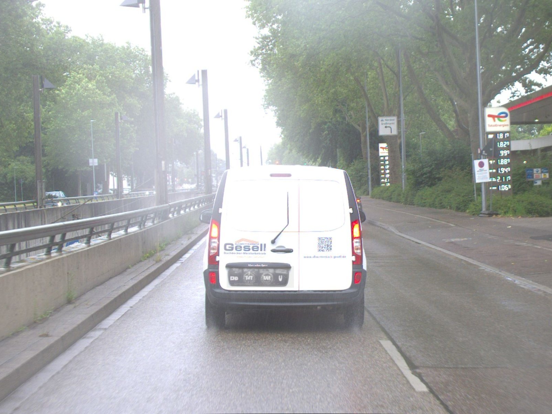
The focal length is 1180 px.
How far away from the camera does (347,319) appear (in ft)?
40.6

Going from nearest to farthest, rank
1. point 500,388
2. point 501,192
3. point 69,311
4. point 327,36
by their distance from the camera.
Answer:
point 500,388, point 69,311, point 501,192, point 327,36

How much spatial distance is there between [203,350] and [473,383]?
303 centimetres

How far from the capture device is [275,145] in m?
12.0

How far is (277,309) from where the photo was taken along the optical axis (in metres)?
11.9

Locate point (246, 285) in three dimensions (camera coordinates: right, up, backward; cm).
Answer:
(-30, -79, -1201)

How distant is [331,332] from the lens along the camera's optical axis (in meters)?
12.8

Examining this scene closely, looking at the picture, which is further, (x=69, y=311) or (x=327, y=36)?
(x=327, y=36)

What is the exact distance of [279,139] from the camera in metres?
12.0

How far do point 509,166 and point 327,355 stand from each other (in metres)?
37.5

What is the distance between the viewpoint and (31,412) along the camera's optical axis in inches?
324

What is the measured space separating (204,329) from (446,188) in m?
49.0

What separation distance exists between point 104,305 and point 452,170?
165 feet

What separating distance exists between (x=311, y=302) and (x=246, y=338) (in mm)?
750

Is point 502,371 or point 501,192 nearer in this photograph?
point 502,371

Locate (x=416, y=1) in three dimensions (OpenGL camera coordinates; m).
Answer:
(6.75, 9.76, -56.42)

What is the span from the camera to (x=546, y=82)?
5205cm

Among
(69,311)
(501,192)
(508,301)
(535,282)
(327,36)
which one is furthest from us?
(327,36)

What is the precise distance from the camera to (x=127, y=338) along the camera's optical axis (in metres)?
12.4

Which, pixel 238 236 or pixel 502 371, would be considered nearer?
pixel 502 371

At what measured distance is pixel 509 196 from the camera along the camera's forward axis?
1831 inches

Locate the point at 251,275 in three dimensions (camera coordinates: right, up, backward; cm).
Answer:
(-25, -69, -1197)

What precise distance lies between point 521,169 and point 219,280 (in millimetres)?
37598
